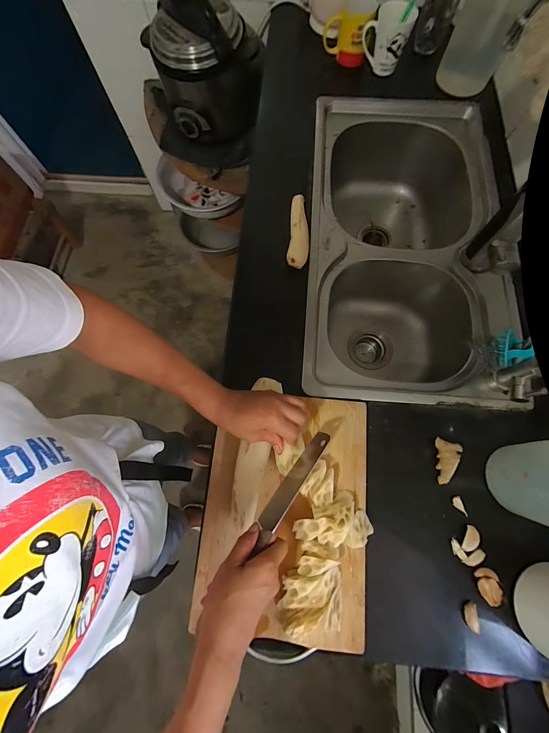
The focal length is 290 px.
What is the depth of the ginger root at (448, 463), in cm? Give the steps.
Endpoints: (438, 436), (441, 485)
Actual span ≈ 7.5 cm
Apparent span = √((441 - 438)² + (485 - 436)²) = 49 px
Depth = focal length · actual span / apparent span = 290 · 7.5 / 49 = 44.4 cm
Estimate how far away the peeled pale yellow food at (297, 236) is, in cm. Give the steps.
Endpoints: (302, 195), (295, 269)
Actual span ≈ 14.5 cm
Apparent span = √((302 - 295)² + (269 - 195)²) = 74 px
Depth = focal length · actual span / apparent span = 290 · 14.5 / 74 = 56.8 cm
